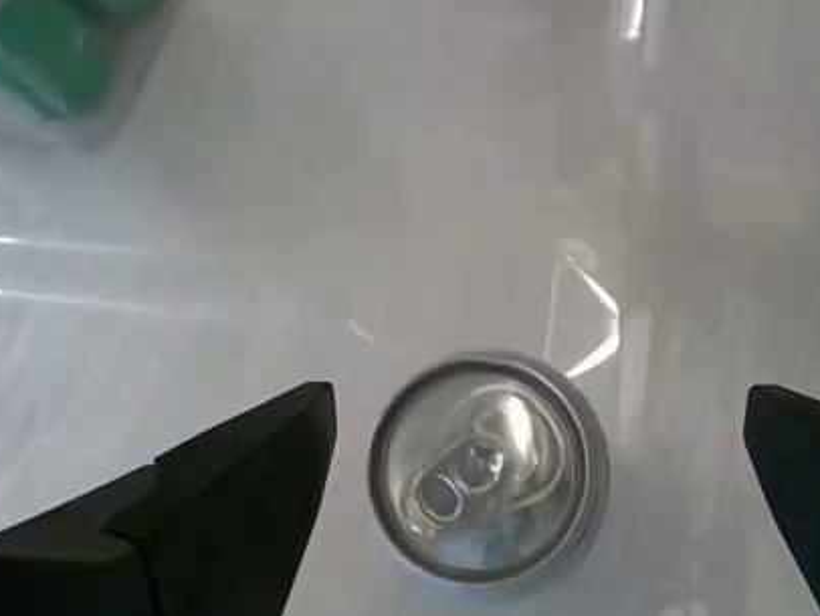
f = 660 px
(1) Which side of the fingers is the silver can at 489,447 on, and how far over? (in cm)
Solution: Left by 1.1 cm.
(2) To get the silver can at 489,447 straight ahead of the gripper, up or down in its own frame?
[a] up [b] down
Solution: b
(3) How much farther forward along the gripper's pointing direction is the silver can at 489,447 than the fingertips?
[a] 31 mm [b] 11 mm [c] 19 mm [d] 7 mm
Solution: a
